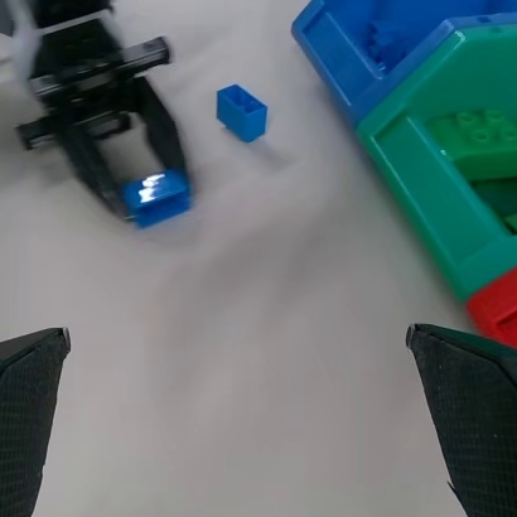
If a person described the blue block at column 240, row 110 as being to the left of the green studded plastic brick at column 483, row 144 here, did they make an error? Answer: no
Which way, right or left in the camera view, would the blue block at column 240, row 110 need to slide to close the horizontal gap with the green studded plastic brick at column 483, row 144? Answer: right
